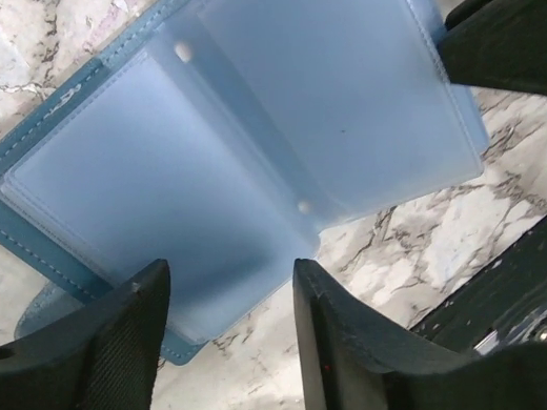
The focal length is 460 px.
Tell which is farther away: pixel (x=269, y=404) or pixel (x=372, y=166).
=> pixel (x=269, y=404)
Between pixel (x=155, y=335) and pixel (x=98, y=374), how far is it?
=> about 1.8 inches
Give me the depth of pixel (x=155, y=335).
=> about 4.8 inches
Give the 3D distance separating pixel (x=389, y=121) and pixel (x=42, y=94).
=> about 4.2 inches
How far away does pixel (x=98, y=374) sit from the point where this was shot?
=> about 3.0 inches
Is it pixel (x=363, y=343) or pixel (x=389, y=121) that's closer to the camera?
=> pixel (x=363, y=343)
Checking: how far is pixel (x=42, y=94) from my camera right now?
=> about 5.0 inches
